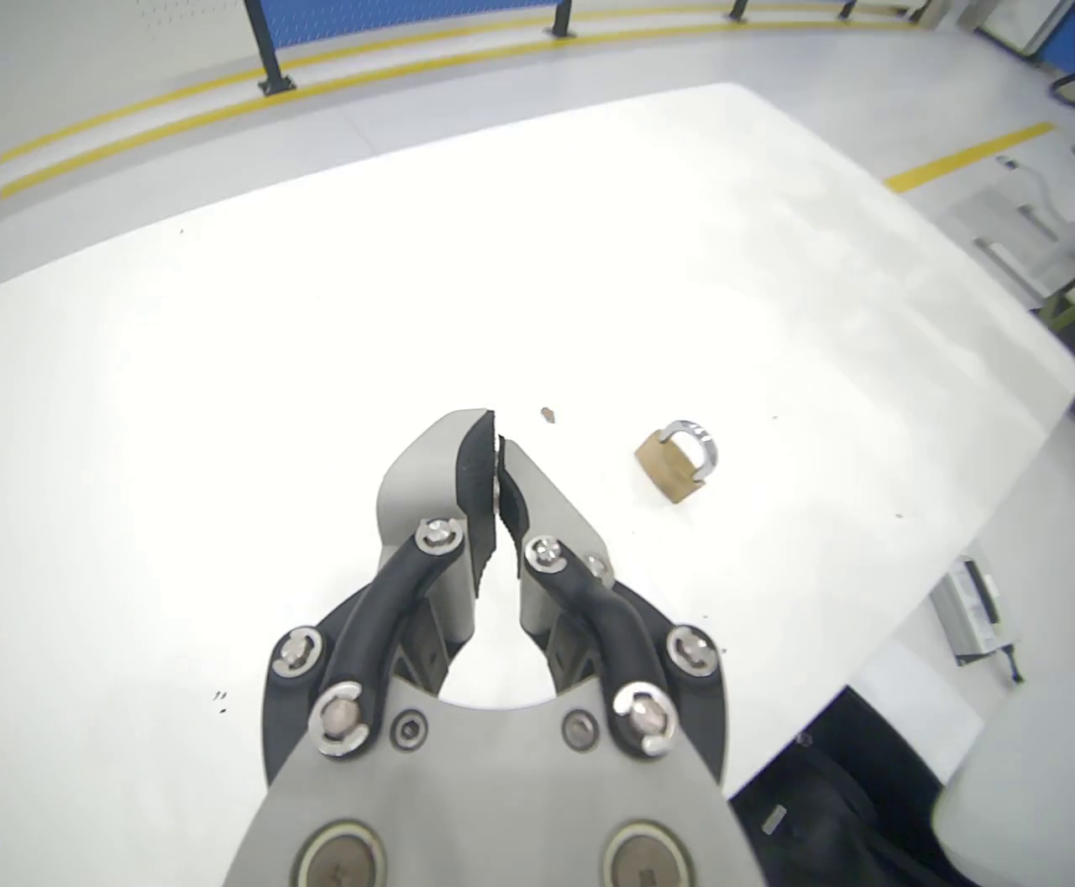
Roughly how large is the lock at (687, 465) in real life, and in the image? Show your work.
True span: about 4.3 cm
Endpoints: (658, 430), (703, 485)
Apparent span = sqrt((703 - 658)^2 + (485 - 430)^2) = 71 px
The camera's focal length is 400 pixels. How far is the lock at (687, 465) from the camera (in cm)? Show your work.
Distance from the camera = focal length * true span / apparent span = 400 * 4.3 / 71 = 24.2 cm
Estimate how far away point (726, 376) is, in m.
0.32
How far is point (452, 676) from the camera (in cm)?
21.4
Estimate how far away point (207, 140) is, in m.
1.31
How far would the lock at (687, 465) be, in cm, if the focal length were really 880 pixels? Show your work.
Distance from the camera = focal length * true span / apparent span = 880 * 4.3 / 71 = 53.3 cm
